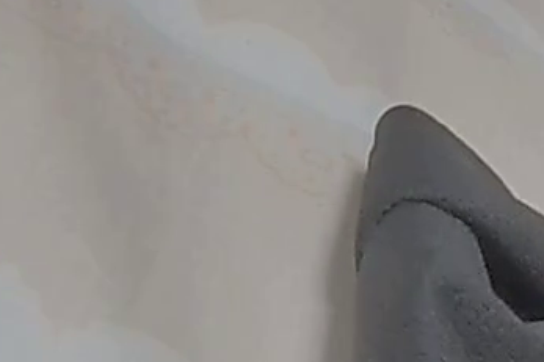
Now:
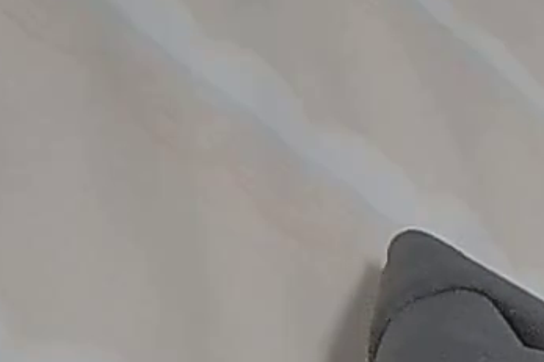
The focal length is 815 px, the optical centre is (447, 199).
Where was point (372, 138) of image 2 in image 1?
out of view
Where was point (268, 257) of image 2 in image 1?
out of view
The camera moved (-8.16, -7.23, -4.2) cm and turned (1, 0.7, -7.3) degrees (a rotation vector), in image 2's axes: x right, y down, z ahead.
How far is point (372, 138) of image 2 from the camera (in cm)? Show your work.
Match in image 1: out of view, so can't triangulate
Estimated depth ≈ 18.2 cm
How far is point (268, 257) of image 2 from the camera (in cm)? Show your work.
Match in image 1: out of view, so can't triangulate
Estimated depth ≈ 14.5 cm
